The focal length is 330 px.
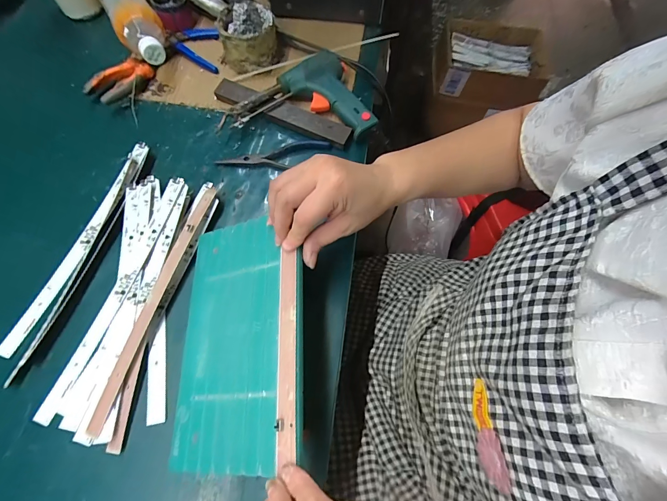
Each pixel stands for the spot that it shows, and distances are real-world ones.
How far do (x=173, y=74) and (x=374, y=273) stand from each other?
17.40 inches

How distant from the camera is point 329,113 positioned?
0.460 meters

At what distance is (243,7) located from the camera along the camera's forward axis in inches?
17.43

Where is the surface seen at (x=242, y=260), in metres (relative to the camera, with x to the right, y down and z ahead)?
(-0.097, 0.011, 0.349)

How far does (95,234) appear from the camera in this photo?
0.399m

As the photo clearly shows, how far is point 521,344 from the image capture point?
0.215 metres

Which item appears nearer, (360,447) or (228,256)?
(228,256)

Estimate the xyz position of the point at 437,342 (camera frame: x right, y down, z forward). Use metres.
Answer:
(0.126, 0.112, 0.395)

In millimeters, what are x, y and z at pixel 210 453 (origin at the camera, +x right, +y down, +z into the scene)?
(-107, 178, 286)

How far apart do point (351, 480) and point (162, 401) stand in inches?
9.27

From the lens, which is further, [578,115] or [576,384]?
[578,115]

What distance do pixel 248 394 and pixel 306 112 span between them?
365mm

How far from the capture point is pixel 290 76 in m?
0.451

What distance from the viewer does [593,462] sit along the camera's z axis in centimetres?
16.6

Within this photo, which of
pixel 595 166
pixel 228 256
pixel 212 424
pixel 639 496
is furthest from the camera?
pixel 228 256

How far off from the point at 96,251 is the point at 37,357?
123 mm

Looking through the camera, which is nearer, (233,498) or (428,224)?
(233,498)

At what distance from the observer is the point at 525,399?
0.203 meters

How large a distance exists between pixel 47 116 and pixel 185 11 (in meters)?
0.257

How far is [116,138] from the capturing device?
17.86 inches

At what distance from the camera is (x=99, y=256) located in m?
0.387

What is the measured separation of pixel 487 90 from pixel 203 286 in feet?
3.779

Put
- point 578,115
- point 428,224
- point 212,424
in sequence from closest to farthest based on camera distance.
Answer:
point 578,115 < point 212,424 < point 428,224
